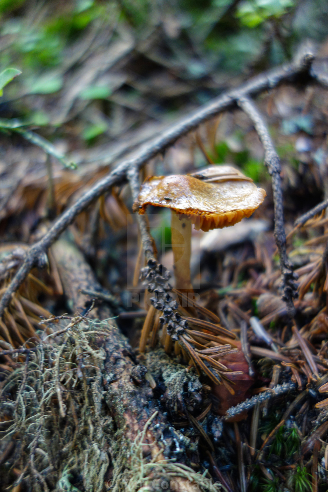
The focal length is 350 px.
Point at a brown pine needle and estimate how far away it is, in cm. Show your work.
Pixel: (209, 337)
Opposite edges: (186, 330), (235, 345)
Size in the image = √((235 − 186)² + (345 − 330)²) = 51 px
Actual size ≈ 1.6 cm
Depth = focal length × actual size / size in the image = 350 × 1.6 / 51 = 11.0 cm
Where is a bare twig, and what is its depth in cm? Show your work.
Pixel: (277, 200)
Opposite edges: (248, 98), (293, 314)
Size in the image = √((293 − 248)² + (314 − 98)²) = 221 px
Actual size ≈ 6.7 cm
Depth = focal length × actual size / size in the image = 350 × 6.7 / 221 = 10.6 cm
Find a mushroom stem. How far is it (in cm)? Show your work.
Pixel: (181, 250)
Opposite edges: (178, 214), (184, 292)
Size in the image = √((184 − 178)² + (292 − 214)²) = 78 px
Actual size ≈ 2.6 cm
Depth = focal length × actual size / size in the image = 350 × 2.6 / 78 = 11.7 cm
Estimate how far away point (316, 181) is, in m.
0.14
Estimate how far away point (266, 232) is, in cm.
15.4
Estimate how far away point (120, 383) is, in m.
0.10
